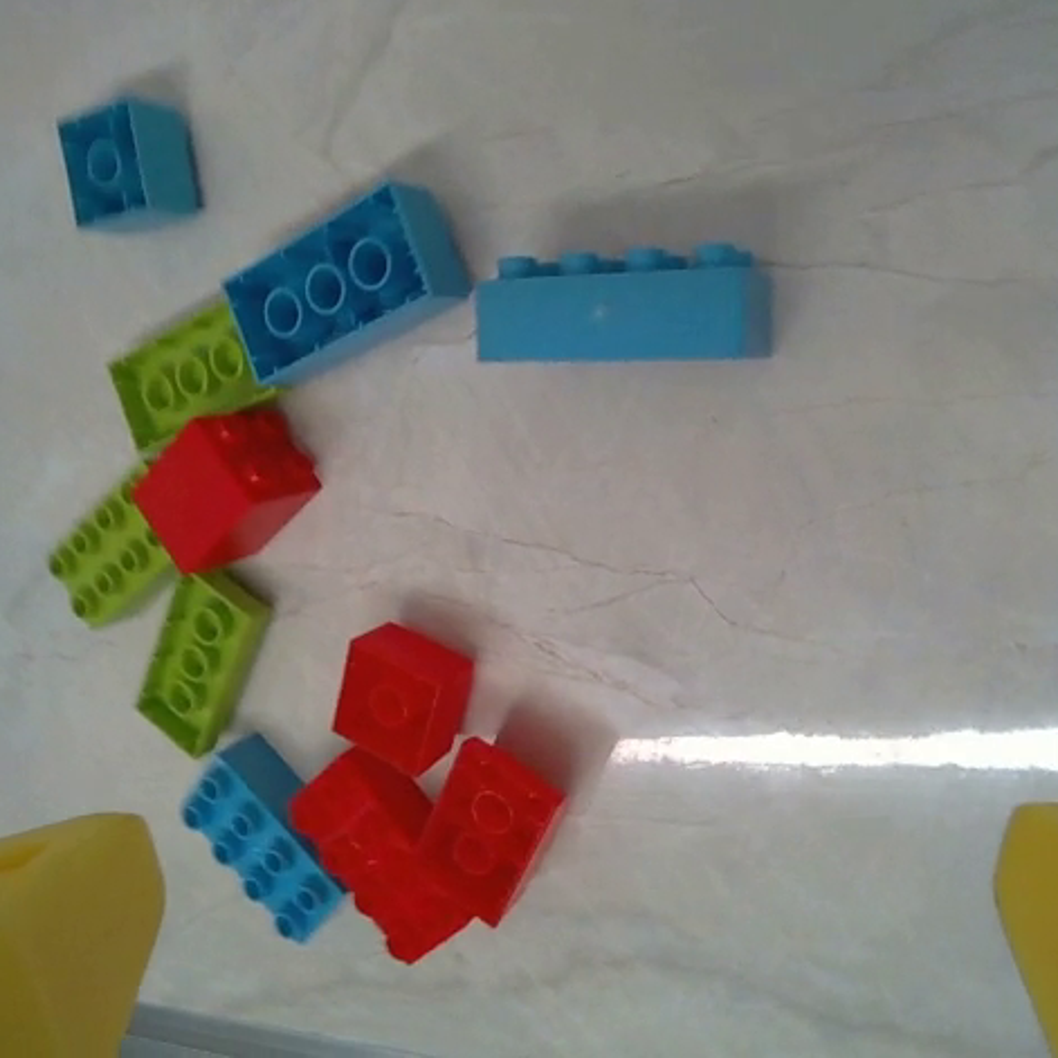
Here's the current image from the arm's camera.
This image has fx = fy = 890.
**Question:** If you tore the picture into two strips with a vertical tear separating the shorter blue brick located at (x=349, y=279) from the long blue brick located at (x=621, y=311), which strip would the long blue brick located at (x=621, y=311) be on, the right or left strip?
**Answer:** Right

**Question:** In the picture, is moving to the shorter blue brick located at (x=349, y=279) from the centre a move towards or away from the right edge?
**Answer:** Away from

